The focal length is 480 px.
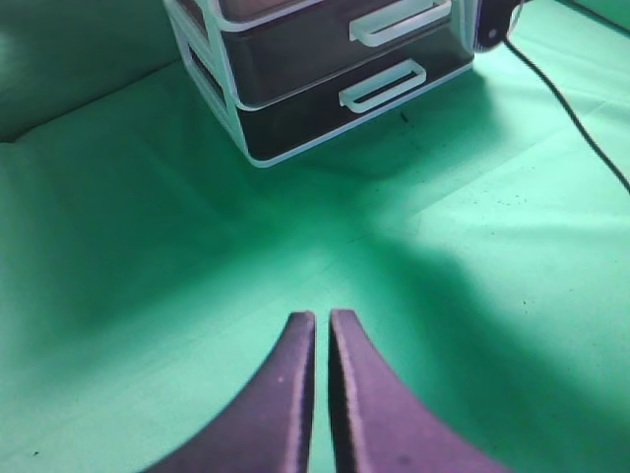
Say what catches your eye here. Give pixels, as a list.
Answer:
- black cable [566,103]

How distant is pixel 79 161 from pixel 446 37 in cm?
46.8

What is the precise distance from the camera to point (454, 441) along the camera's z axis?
0.068 metres

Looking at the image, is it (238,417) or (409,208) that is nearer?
(238,417)

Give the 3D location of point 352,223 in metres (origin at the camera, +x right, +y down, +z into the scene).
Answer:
(0.042, 0.003, 0.532)

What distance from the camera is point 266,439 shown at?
6.6 centimetres

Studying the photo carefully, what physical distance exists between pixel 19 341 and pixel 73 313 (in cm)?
5.3

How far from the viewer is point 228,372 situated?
0.447 metres

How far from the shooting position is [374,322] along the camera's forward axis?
467 millimetres

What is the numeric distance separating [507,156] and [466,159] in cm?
4.8

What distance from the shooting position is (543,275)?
485 millimetres

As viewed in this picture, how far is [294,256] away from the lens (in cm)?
51.2

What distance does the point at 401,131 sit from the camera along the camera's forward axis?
60.3 centimetres

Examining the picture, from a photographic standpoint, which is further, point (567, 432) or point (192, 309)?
point (192, 309)

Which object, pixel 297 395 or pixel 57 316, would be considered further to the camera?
pixel 57 316

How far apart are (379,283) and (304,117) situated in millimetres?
207

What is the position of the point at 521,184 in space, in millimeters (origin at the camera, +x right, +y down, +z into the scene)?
(232, -40, 547)

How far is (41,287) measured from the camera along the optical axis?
1.651ft
